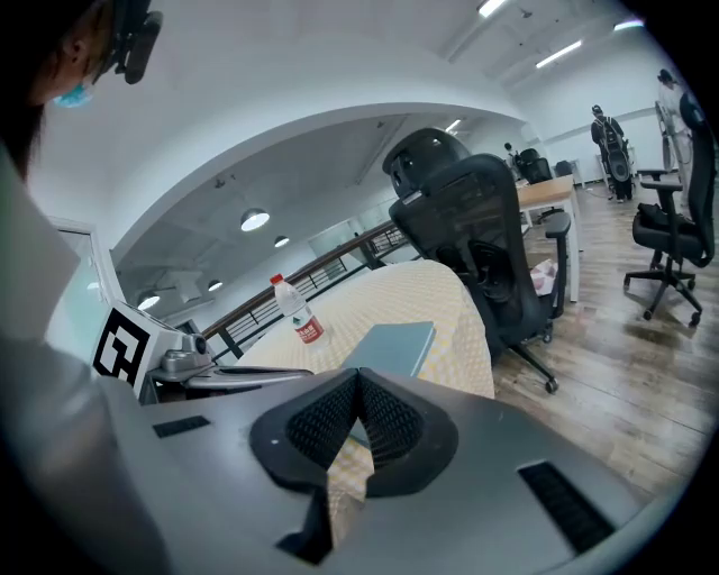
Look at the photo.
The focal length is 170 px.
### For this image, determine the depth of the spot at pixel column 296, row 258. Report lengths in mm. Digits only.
5903

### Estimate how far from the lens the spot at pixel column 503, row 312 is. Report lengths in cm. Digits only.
49.5

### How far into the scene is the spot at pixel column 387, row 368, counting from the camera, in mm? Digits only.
239

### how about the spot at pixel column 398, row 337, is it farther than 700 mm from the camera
Nope.

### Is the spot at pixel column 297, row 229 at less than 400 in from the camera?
Yep.

